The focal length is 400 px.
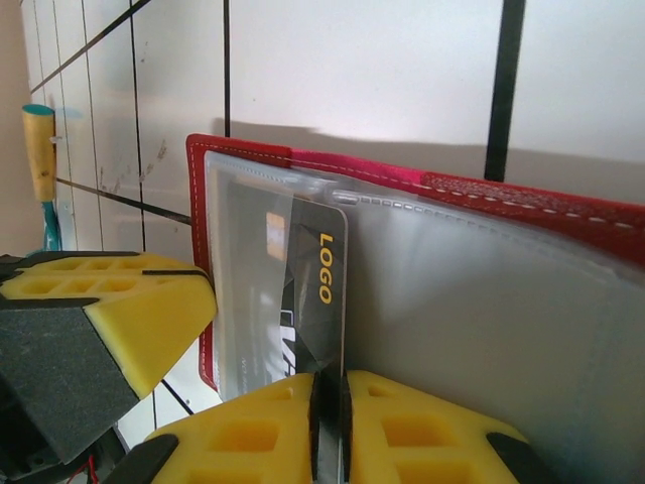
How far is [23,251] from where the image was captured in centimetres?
56.9

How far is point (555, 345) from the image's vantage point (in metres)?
0.06

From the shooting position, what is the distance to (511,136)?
6.9 centimetres

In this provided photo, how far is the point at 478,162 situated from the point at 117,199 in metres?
0.25

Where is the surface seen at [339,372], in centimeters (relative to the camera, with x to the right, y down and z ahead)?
(0.4, 2.8, 8.7)

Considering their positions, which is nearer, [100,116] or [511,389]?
[511,389]

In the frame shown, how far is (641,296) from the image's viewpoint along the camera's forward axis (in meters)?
0.06

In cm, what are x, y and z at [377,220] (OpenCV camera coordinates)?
(1.2, -0.5, 8.4)

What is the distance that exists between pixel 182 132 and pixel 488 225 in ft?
0.47

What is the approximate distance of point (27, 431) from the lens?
0.13 meters

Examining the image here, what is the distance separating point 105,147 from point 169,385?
0.533ft

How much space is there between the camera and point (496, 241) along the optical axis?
0.219 ft

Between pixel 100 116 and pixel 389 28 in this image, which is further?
pixel 100 116

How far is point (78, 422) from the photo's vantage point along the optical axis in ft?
0.40

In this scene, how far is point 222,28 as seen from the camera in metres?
0.14

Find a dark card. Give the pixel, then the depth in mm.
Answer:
(314, 292), 94 mm

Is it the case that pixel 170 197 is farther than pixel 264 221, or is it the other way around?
pixel 170 197
